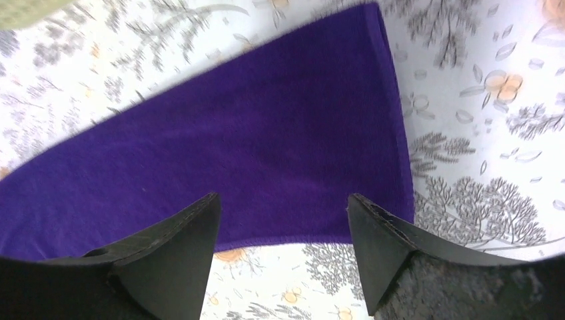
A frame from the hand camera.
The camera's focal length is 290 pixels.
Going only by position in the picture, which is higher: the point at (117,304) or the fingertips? the fingertips
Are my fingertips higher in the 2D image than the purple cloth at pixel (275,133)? no
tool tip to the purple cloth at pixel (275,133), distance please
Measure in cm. 6.8 cm
